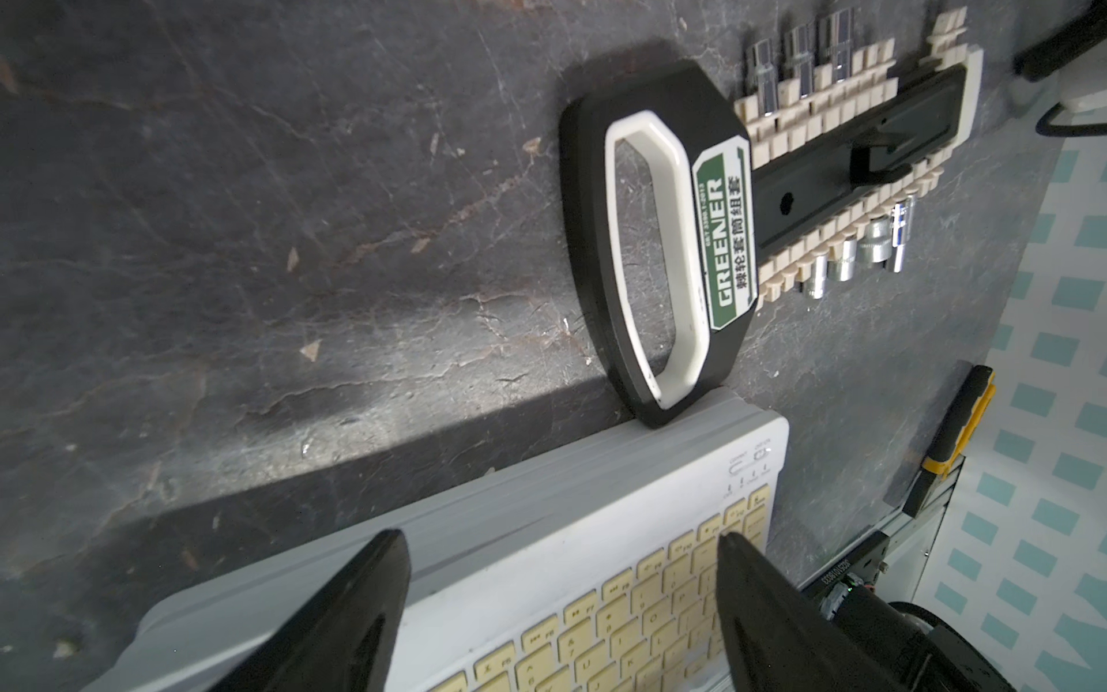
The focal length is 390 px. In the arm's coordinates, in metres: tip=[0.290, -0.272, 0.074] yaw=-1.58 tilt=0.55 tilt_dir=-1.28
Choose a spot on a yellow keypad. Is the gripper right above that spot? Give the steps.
Yellow keypad: pixel (536, 666)
Where the gripper would land: (475, 433)
Offset right in the image ≈ 0.005 m
Offset up in the image ≈ -0.072 m
Image right, in the arm's axes = (cos(yaw), sin(yaw)) = (cos(-1.58), sin(-1.58)) = (-0.009, -1.000)
Image up, in the arm's axes = (-sin(yaw), cos(yaw)) = (1.000, -0.009)
Move = offset right * image right + offset up * image up = 0.005 * (-0.009, -1.000) + (-0.072) * (1.000, -0.009) = (-0.072, -0.004) m
Goal = tip + move = (0.290, -0.272) + (-0.072, -0.004) = (0.218, -0.276) m
Length of the move = sqrt((-0.072)^2 + (-0.004)^2) = 0.072 m
Lined up (within 0.02 m)? 0.072 >= 0.02, so no
